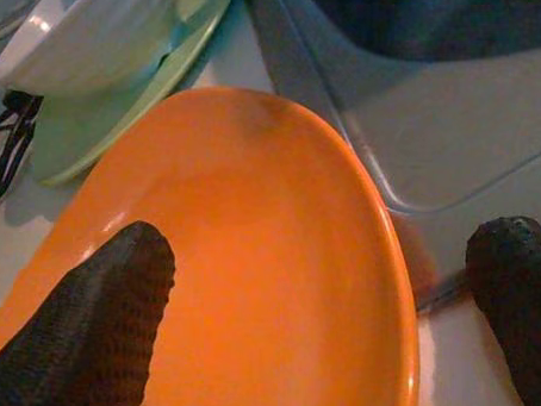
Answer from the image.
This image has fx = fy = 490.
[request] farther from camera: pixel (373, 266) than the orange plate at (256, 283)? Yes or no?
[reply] no
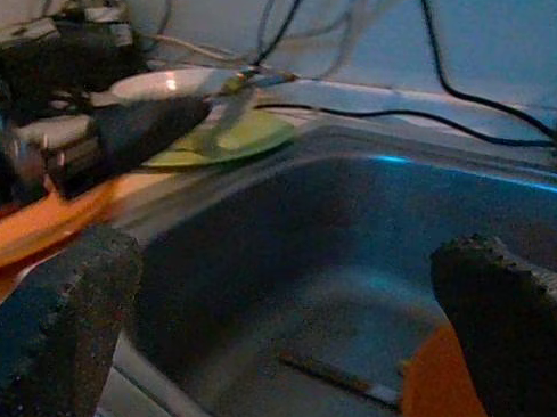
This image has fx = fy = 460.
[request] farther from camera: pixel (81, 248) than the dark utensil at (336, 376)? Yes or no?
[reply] no
